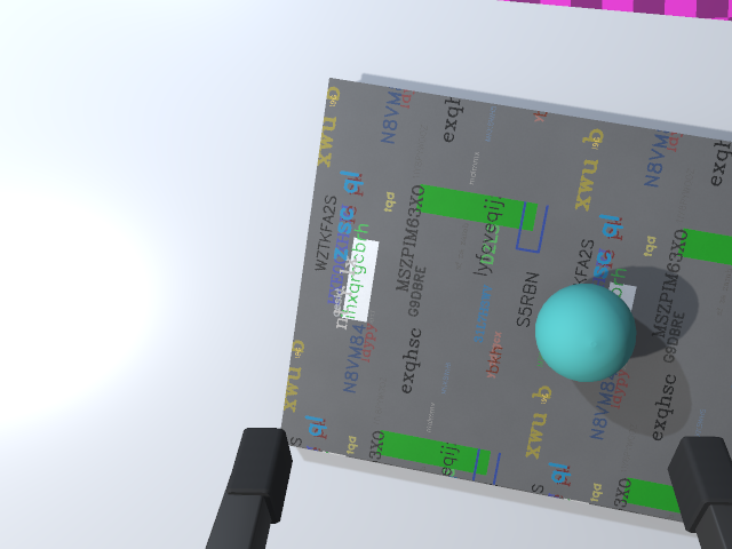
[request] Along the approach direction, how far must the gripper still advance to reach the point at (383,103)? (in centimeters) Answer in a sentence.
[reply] Along the tool axis, the point at (383,103) sits beyond the tool tip by 17.4 centimeters.
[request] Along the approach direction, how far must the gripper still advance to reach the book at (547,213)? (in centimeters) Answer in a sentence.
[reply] Along the tool axis, the book at (547,213) sits beyond the tool tip by 14.5 centimeters.
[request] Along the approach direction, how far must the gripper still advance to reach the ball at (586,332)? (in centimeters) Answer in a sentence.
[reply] Along the tool axis, the ball at (586,332) sits beyond the tool tip by 8.8 centimeters.
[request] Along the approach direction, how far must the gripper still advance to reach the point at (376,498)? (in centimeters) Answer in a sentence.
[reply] Along the tool axis, the point at (376,498) sits beyond the tool tip by 8.2 centimeters.
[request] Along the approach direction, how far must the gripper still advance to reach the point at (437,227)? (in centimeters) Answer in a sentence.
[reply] Along the tool axis, the point at (437,227) sits beyond the tool tip by 14.4 centimeters.
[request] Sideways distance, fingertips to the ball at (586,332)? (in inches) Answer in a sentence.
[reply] With respect to the gripper tips, the lateral displacement of the ball at (586,332) is 1.8 inches to the right.
